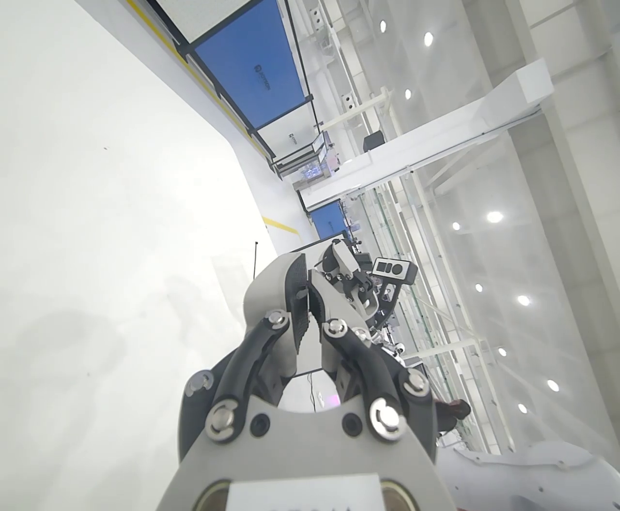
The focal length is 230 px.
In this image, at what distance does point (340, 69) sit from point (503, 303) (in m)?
5.229

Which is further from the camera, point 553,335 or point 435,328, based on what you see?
point 435,328

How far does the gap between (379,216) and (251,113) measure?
3.346 metres

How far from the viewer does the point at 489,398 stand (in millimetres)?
4439

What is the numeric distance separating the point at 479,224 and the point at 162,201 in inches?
176.73

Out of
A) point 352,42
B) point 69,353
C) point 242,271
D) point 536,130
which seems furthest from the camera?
point 352,42

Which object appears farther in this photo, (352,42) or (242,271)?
(352,42)

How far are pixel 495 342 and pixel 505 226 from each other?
7.250 feet

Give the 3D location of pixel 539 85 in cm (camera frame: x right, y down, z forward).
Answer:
(224.9, -180.1, 199.1)

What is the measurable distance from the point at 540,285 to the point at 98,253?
4.319 metres

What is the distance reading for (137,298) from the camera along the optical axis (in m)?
0.216

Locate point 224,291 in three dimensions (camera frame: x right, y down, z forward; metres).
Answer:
(-0.135, 0.033, 0.351)

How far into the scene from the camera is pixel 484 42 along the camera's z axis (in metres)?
2.475

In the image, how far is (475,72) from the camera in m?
2.680

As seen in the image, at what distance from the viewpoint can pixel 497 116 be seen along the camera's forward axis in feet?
7.738

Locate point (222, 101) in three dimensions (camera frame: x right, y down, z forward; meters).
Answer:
(-0.853, -1.693, 2.158)

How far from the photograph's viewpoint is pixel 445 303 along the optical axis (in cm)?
474.0

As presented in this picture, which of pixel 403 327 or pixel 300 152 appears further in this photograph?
pixel 403 327

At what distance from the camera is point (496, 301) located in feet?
12.108

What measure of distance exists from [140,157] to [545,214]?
3919mm

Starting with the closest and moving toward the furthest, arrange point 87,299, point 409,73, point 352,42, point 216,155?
point 87,299 → point 216,155 → point 409,73 → point 352,42

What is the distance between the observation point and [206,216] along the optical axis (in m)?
0.379

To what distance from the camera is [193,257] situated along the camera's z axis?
12.34 inches
